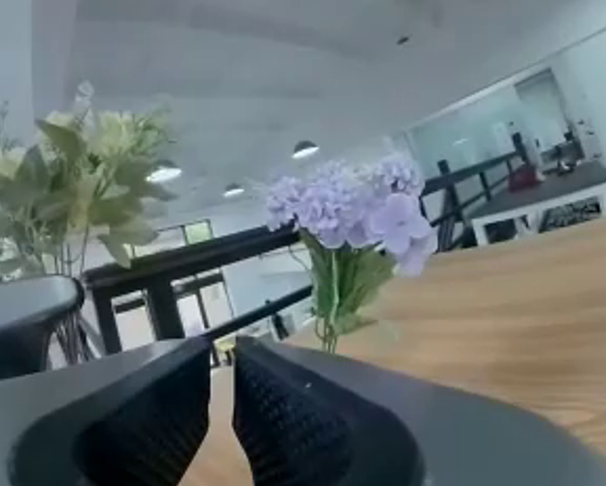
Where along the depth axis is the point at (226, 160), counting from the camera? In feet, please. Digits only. 17.5
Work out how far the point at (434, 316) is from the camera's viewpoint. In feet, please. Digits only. 2.0
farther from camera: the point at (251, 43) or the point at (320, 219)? point at (251, 43)
